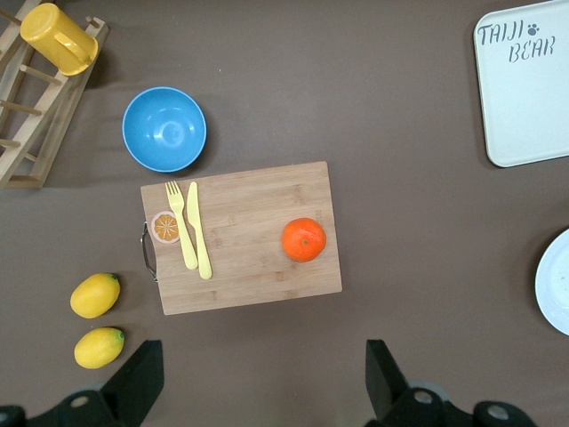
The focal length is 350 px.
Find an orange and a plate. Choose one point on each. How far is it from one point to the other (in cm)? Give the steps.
Orange: at (303, 239), depth ≈ 55.6 cm
Plate: at (552, 276), depth ≈ 64.1 cm
Gap in the image plane ≈ 47.8 cm
Depth gap = 64.1 − 55.6 = 8.5 cm
Straight-line distance = √(gap in the image plane² + depth gap²) = √(47.8² + 8.5²) = 48.5 cm
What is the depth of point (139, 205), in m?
0.61
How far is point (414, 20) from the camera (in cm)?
59.2
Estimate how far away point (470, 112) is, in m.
0.61
